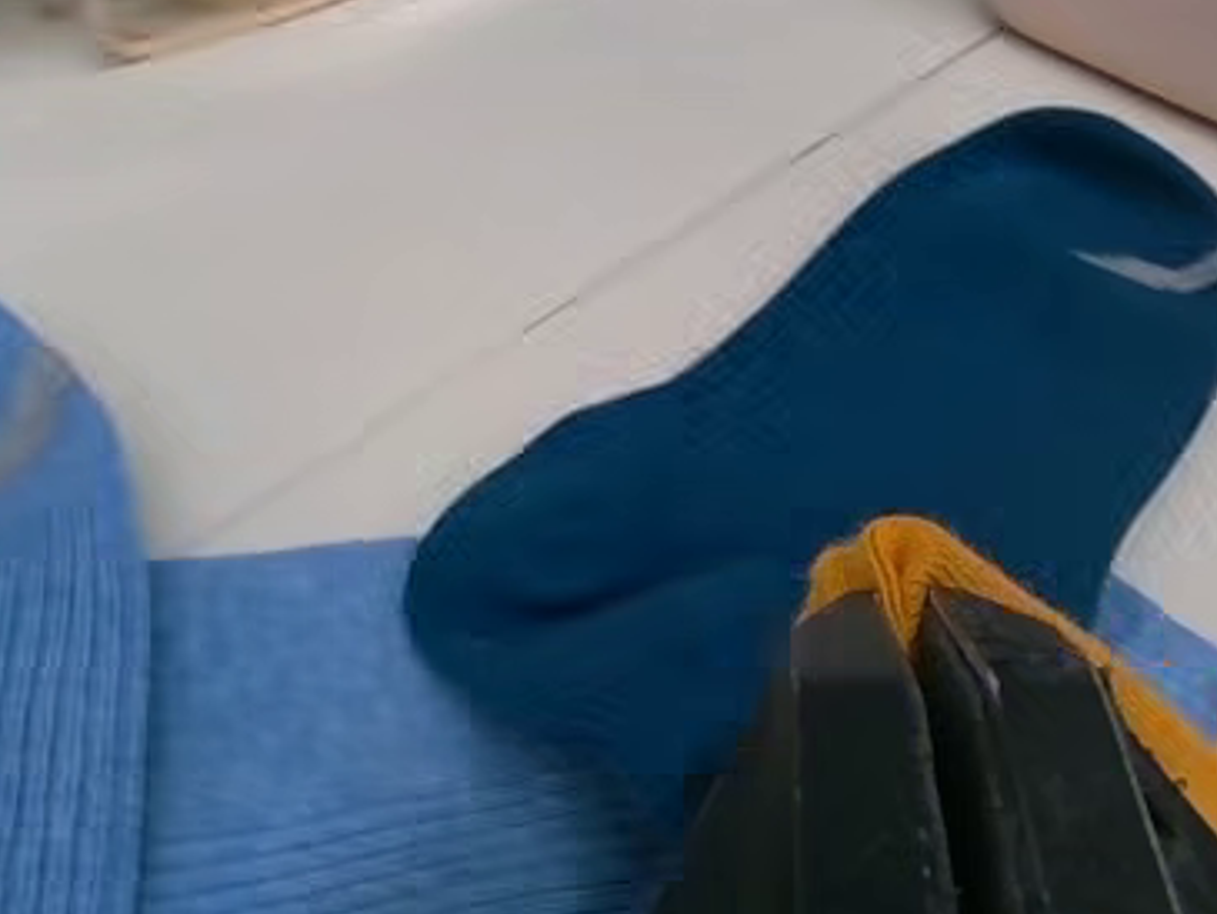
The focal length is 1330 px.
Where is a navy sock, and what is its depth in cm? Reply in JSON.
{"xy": [995, 358], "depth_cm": 23.3}
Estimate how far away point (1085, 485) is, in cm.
21.4
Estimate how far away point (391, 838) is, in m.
0.15
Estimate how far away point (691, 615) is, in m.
0.16
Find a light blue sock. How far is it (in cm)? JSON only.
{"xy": [385, 892], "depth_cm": 14.6}
